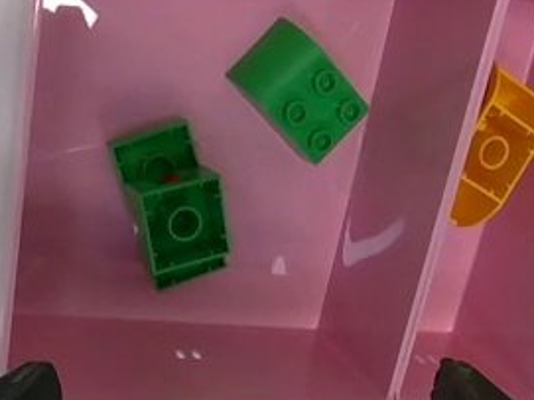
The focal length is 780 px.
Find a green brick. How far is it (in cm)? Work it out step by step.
Pixel: (288, 77)
Endpoints: (254, 44), (346, 136)
Size in pixels = sqrt((346 - 254)^2 + (136 - 44)^2) = 130 px
Actual size: about 5.1 cm
Depth = focal length * actual size / size in pixels = 780 * 5.1 / 130 = 30.6 cm
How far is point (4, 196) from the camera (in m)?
0.298
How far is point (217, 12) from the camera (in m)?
0.295
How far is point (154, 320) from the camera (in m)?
0.335
